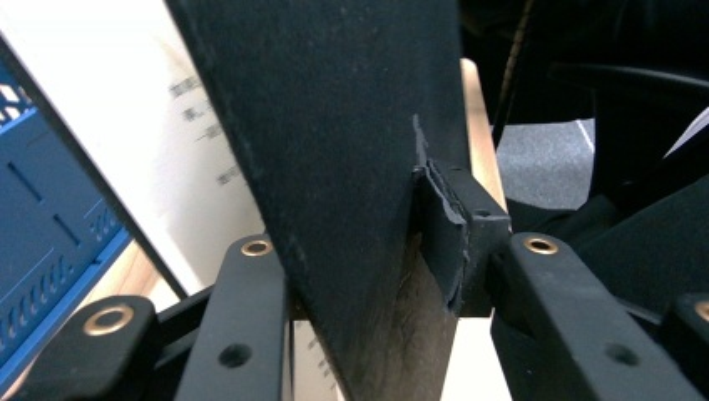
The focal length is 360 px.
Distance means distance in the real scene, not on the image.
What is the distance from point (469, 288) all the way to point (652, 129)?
0.407 meters

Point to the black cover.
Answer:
(335, 167)

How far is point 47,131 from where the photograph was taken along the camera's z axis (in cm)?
18.3

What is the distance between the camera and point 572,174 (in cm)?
127.5

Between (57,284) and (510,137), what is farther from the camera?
(510,137)

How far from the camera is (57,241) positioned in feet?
0.643

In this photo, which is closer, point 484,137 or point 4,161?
point 4,161

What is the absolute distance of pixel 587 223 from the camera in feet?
1.108

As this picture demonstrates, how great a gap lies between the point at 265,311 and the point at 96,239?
21.7cm

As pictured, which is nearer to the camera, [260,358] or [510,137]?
[260,358]

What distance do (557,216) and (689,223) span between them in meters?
0.156

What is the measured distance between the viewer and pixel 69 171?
0.197 m

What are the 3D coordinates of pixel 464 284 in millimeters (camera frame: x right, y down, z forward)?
(24, 18, 80)

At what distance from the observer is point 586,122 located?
4.973ft

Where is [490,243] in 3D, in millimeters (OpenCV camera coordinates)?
(28, 9, 75)

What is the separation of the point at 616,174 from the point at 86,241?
0.503 m

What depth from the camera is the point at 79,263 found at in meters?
0.211

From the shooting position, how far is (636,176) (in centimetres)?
40.2
